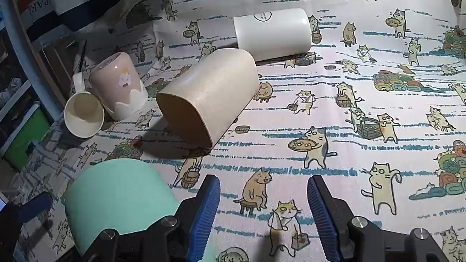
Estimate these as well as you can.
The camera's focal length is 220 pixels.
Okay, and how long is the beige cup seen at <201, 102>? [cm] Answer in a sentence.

It measures roughly 12.2 cm.

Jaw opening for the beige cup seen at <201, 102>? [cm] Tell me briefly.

Close to 7.2 cm.

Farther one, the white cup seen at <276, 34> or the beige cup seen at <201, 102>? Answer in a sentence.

The white cup is further.

